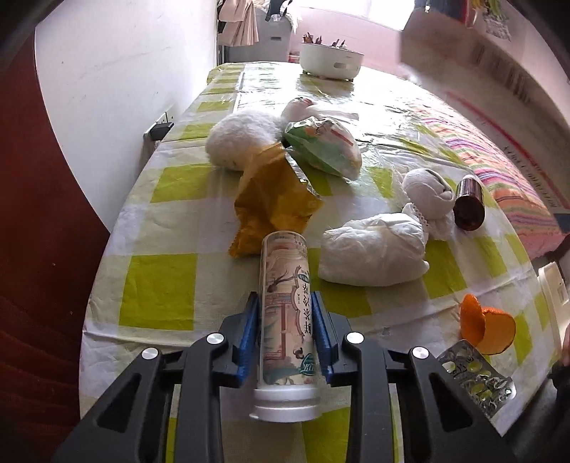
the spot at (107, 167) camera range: 32 cm
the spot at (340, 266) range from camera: 13 cm
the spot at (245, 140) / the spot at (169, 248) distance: 10 cm
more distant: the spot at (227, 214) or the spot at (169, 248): the spot at (227, 214)
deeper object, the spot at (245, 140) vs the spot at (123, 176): the spot at (123, 176)
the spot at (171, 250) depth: 14 cm
